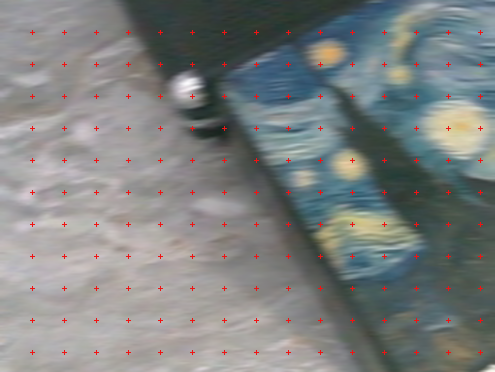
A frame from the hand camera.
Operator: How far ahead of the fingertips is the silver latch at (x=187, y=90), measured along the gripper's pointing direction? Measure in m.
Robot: 0.227 m
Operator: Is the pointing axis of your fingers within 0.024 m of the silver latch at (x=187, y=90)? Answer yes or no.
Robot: no
